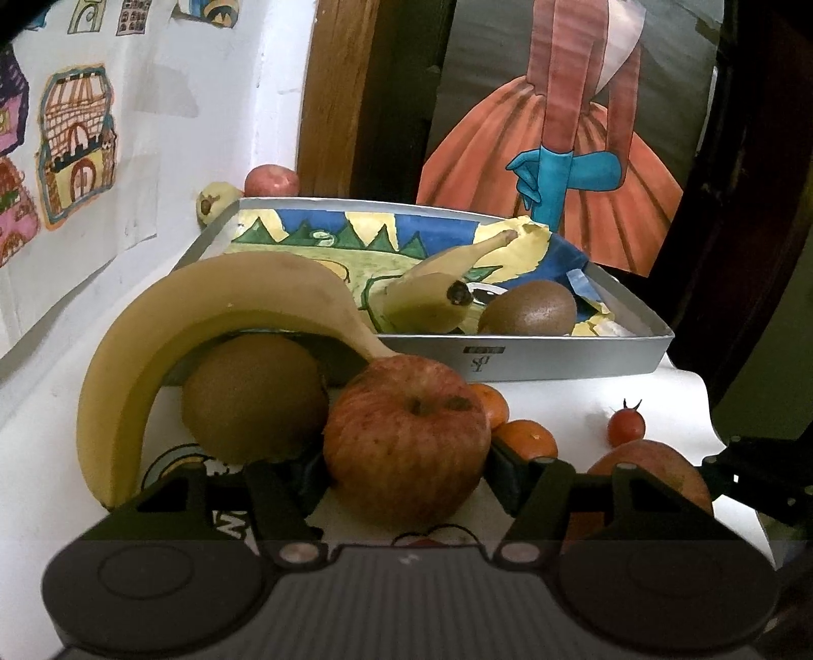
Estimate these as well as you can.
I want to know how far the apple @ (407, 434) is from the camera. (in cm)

About 11.4 centimeters from the camera.

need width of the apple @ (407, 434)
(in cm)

Somewhere near 5.4 centimeters.

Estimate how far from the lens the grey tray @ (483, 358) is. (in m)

The depth is 0.201 meters.

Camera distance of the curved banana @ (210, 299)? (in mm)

Looks like 139 millimeters.

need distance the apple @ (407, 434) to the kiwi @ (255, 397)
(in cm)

Looks like 6.1 centimeters.

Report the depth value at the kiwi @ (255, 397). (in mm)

That's 133 millimeters.

